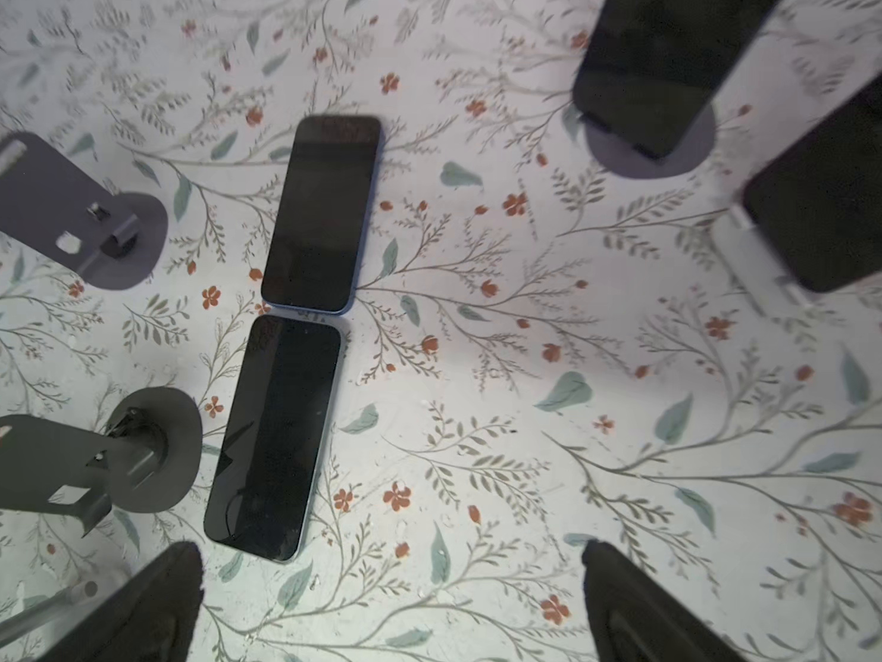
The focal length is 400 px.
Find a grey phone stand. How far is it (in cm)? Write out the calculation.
Location: (102, 232)
Edges: (40, 252), (85, 174)
Size in pixels = √((85 − 40)² + (252 − 174)²) = 90 px
Real size ≈ 5.9 cm
Distance = focal length × real size / size in pixels = 400 × 5.9 / 90 = 26.2 cm
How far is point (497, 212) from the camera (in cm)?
28.0
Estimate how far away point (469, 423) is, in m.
0.25
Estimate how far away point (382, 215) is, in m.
0.30
